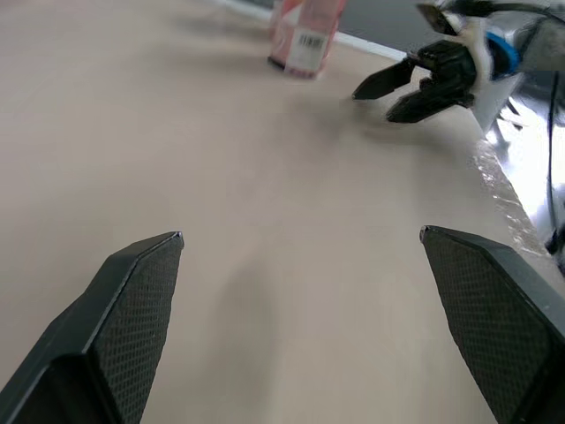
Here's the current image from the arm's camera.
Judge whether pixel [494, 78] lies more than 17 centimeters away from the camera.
yes
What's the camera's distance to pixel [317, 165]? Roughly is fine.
27 centimeters
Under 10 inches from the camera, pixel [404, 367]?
yes
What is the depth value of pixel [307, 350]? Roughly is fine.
15 centimeters
